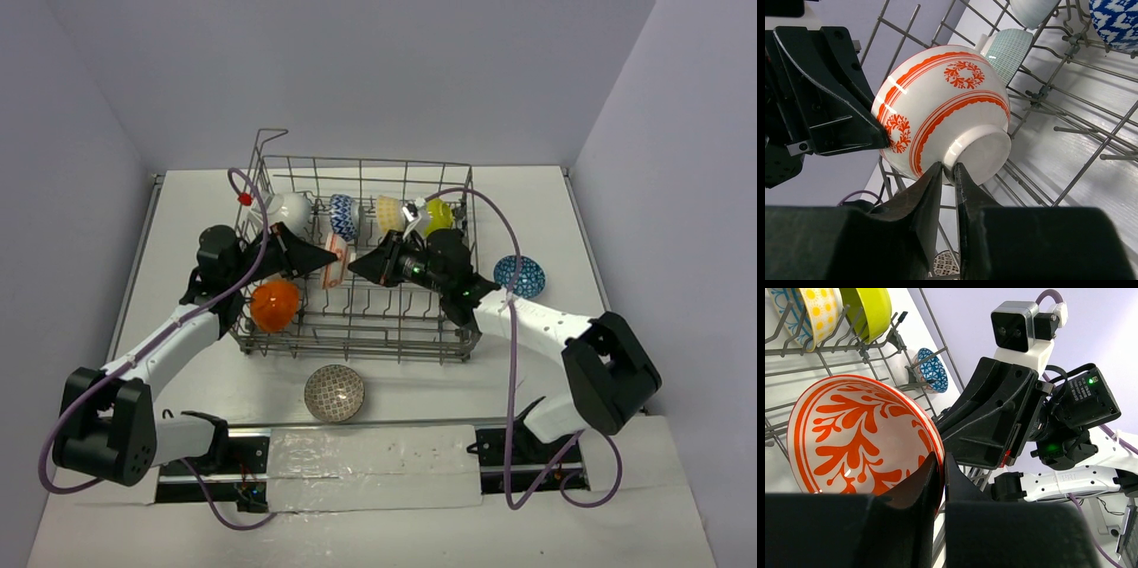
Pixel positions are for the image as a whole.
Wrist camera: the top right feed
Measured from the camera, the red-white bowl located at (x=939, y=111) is 13.5 centimeters away.
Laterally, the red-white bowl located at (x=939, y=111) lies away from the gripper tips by 0.4 centimeters to the left.
